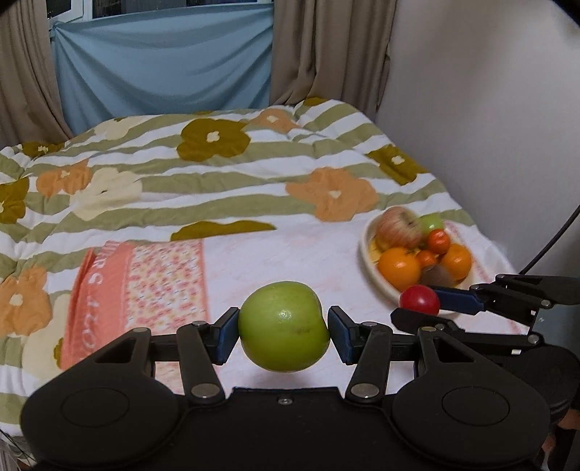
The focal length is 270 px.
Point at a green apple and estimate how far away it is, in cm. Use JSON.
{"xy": [284, 326], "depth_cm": 12.8}
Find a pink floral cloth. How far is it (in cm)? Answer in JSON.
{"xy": [254, 261], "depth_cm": 36.6}
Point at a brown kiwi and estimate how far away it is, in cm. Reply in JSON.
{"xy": [437, 275], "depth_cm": 30.8}
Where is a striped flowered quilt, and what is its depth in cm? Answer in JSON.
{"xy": [218, 174], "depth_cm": 77.7}
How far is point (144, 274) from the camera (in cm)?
33.0
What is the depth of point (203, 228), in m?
0.656
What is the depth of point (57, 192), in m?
0.642
